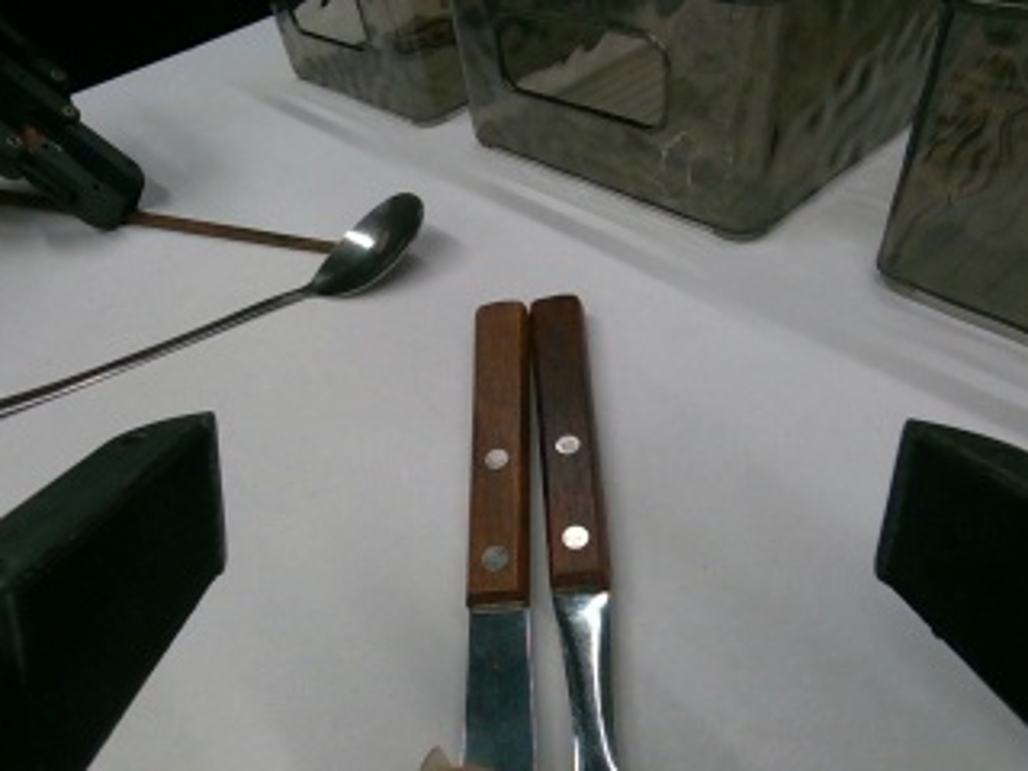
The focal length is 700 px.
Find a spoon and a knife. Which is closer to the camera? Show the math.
Spoon: pixel (361, 258), depth ≈ 24.6 cm
Knife: pixel (576, 512), depth ≈ 15.8 cm
Compare the depths: 15.8 < 24.6
Closer to the camera: knife
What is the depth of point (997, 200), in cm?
16.6
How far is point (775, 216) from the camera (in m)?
0.23
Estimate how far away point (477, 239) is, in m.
0.26
